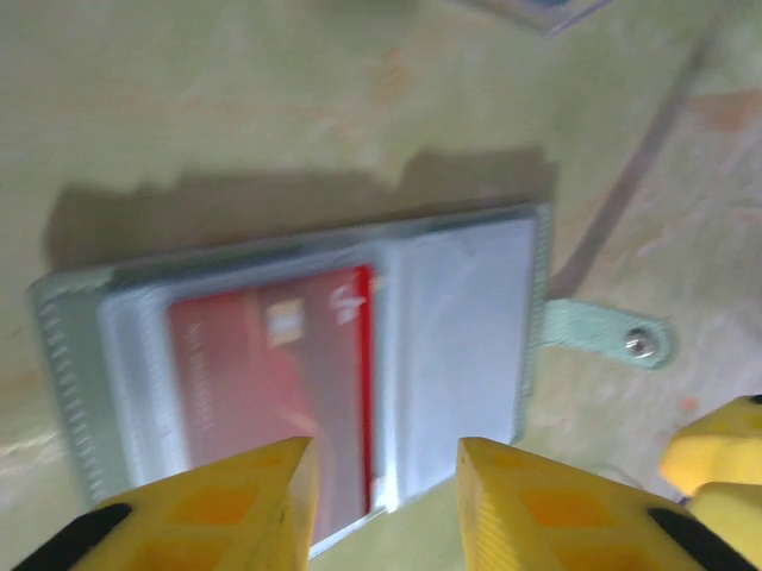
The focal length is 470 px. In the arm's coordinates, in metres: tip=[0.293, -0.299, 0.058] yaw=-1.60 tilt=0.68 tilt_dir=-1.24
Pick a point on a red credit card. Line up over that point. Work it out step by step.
Red credit card: pixel (274, 356)
Spot straight below the gripper: (306, 368)
Error right in the picture ~ -0.008 m
Error up in the picture ~ 0.006 m
Picture right, in the arm's axes = (cos(yaw), sin(yaw)) = (cos(-1.60), sin(-1.60)) = (-0.029, -1.000)
Picture up, in the arm's axes = (-sin(yaw), cos(yaw)) = (1.000, -0.029)
Move = error right * picture right + error up * picture up = -0.008 * (-0.029, -1.000) + 0.006 * (1.000, -0.029) = (0.006, 0.008) m
Target = tip + move = (0.293, -0.299) + (0.006, 0.008) = (0.299, -0.291) m
Length of the move = sqrt(0.006**2 + 0.008**2) = 0.010 m
Lined up already (within 0.02 m)? 0.010 < 0.02, so yes
